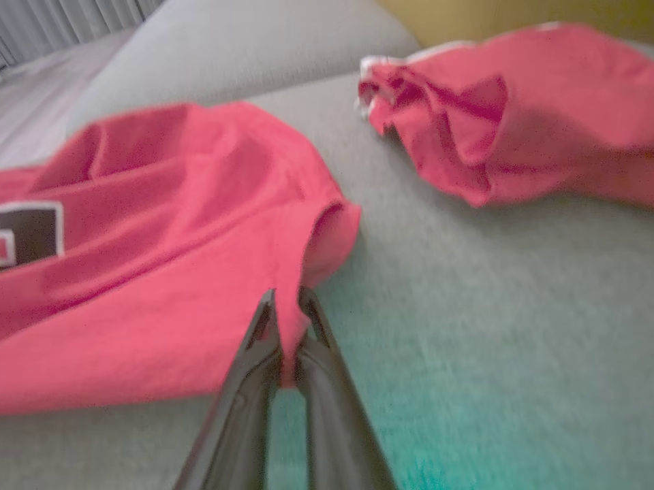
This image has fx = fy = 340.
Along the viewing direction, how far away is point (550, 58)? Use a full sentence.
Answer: The range from the camera to point (550, 58) is 19.9 cm.
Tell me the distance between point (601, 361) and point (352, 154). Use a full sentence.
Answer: A straight line from point (601, 361) to point (352, 154) would be 14.4 cm long.
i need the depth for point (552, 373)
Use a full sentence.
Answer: From the viewpoint of this photo, point (552, 373) is 10.8 cm away.
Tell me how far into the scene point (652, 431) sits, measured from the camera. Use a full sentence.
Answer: The camera sees point (652, 431) at a depth of 9.6 cm.
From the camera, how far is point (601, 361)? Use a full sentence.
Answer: By my estimate, point (601, 361) is 11.0 cm from the camera.
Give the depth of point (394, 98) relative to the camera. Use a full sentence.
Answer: Looking through the camera, point (394, 98) is about 19.6 cm away.
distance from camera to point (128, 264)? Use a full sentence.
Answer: Point (128, 264) appears at a camera distance of 13.4 cm.
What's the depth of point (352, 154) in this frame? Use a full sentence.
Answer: Point (352, 154) lies at roughly 19.9 cm from the camera.
